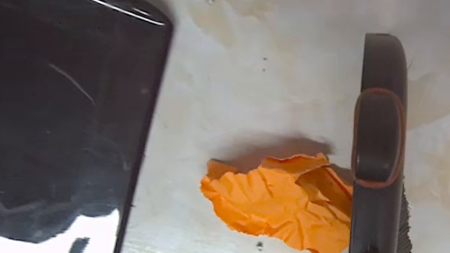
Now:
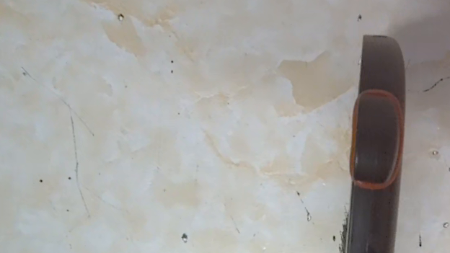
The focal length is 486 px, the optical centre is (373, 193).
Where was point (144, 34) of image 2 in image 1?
[236, 23]
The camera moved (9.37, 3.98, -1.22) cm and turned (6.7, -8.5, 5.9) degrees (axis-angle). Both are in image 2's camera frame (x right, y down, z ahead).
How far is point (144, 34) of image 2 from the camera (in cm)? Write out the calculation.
Match in image 1: (236, 23)
Lens distortion: small, but non-square pixels can throw off triangulation
Depth by eye: about 28.3 cm
